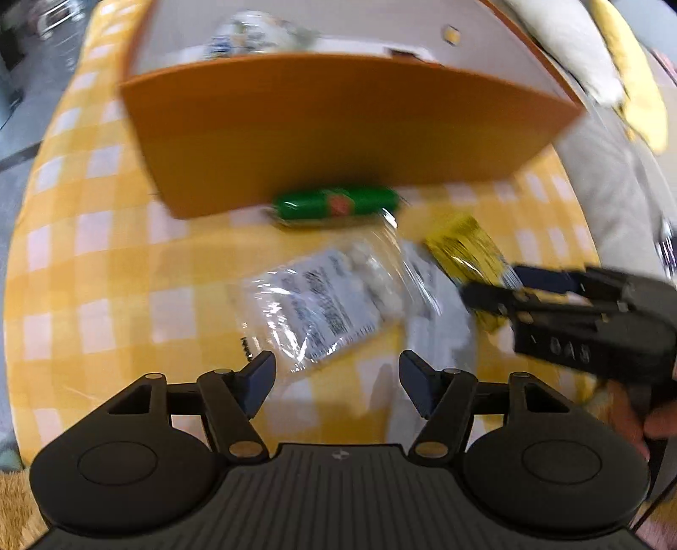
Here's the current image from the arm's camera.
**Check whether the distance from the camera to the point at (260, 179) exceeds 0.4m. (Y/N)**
N

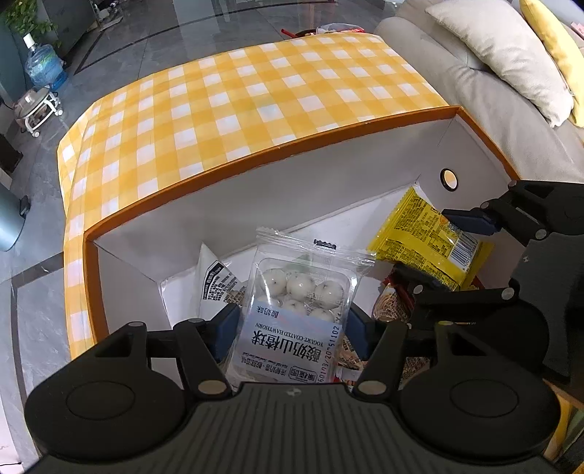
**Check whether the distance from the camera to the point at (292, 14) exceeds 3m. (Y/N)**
N

